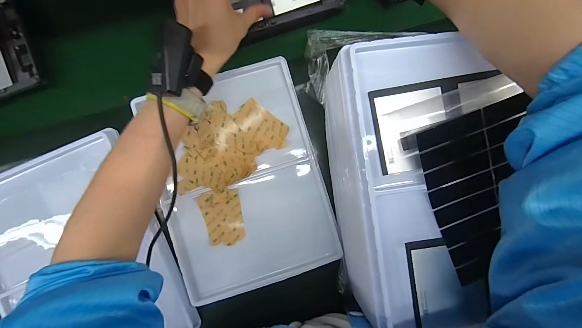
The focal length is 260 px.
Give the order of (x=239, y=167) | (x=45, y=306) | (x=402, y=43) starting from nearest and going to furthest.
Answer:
(x=45, y=306), (x=402, y=43), (x=239, y=167)

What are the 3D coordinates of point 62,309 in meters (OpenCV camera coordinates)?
(-0.155, 0.098, 0.177)

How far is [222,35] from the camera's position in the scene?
306 millimetres

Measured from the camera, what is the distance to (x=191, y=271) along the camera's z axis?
0.392 metres

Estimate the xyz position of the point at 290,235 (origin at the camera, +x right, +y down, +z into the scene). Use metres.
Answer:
(-0.002, 0.113, 0.418)

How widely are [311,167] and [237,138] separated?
0.399 feet

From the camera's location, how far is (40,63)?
1.314 ft

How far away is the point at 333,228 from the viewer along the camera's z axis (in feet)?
1.320

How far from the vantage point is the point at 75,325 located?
0.178m

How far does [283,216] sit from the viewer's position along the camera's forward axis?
1.362ft

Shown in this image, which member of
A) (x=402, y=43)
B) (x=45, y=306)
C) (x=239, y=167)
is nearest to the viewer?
(x=45, y=306)

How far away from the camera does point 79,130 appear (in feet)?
1.479

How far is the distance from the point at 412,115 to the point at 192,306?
399 mm

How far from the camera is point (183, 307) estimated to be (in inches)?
15.13

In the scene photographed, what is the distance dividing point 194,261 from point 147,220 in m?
0.135

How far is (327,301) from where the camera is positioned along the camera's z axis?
419 millimetres

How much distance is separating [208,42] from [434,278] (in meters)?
0.358

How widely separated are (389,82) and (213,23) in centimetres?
20.6

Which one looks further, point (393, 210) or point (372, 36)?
point (372, 36)

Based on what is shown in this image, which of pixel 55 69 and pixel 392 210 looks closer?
pixel 392 210

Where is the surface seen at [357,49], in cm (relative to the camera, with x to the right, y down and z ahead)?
(7.0, -12.0, 27.6)

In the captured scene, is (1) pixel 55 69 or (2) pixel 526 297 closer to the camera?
(2) pixel 526 297

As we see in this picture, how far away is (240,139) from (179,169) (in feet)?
0.332
